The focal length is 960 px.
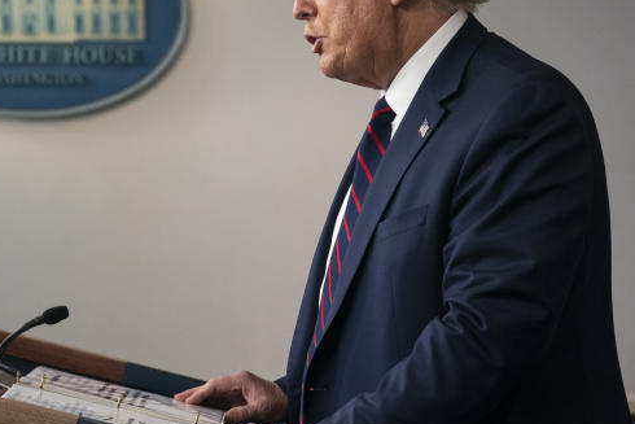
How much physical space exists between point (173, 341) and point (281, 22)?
3.65 feet

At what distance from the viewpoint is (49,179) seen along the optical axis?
3078mm

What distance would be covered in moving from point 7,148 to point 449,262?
86.1 inches

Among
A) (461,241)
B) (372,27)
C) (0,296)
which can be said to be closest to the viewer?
(461,241)

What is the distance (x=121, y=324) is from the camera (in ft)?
10.2

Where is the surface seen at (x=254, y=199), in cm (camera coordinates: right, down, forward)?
(-21, -4, 317)

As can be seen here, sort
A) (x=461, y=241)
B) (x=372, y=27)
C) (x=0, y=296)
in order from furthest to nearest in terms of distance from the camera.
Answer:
1. (x=0, y=296)
2. (x=372, y=27)
3. (x=461, y=241)

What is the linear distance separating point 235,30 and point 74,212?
2.61 feet

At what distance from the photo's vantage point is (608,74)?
334 cm

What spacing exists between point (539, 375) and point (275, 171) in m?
1.98

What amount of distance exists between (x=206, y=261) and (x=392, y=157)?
186 cm

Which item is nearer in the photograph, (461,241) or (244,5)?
(461,241)

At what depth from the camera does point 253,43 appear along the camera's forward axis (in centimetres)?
317

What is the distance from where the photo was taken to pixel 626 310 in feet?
11.0

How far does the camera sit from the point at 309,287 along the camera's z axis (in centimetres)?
153

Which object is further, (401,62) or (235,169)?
(235,169)

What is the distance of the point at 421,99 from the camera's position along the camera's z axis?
4.56 feet

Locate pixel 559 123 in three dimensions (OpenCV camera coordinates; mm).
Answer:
(306, -111, 1259)

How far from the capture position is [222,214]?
10.4 feet

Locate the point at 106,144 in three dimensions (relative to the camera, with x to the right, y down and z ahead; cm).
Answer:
(-69, -22, 310)

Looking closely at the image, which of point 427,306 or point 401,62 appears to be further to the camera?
point 401,62

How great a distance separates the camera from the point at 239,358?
3162mm

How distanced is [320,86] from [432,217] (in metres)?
2.00
